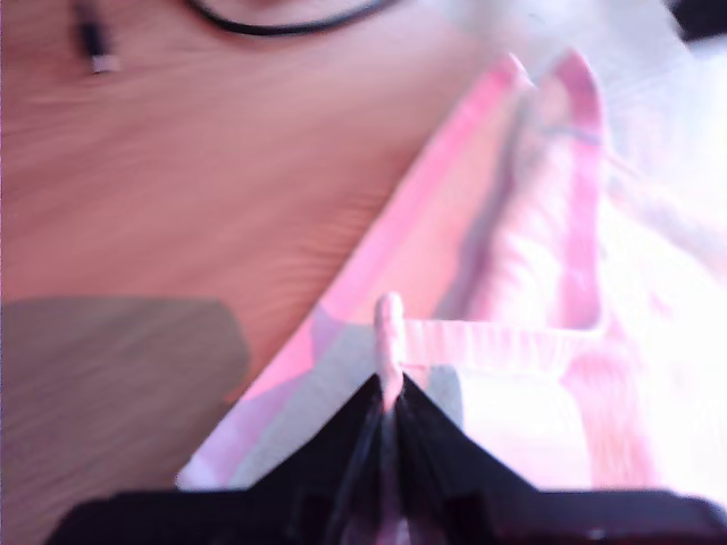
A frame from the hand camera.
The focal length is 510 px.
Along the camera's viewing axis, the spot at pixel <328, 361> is 18 cm out.
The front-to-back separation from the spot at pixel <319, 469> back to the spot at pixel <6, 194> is 10 cm.
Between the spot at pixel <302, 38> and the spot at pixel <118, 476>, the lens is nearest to the spot at pixel <118, 476>.
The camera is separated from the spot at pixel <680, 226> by 26 cm.
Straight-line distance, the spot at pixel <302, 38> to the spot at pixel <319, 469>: 23 cm.
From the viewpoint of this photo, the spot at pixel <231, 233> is 20 cm away.
